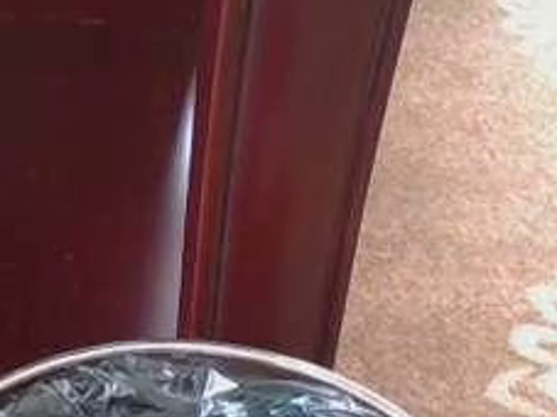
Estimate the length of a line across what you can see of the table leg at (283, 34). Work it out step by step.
Physical span ≈ 7.0 cm
Edges: (212, 20), (397, 57)
Span in pixels = √((397 − 212)² + (57 − 20)²) = 189 px
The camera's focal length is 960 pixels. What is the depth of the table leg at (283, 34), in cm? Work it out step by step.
Depth = focal length × physical span ÷ span in pixels = 960 × 7.0 ÷ 189 = 35.6 cm
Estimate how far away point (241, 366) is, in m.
0.34
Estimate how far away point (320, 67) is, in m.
0.35
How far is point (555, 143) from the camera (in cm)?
85.9
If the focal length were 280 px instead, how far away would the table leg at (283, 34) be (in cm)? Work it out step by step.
Depth = focal length × physical span ÷ span in pixels = 280 × 7.0 ÷ 189 = 10.4 cm
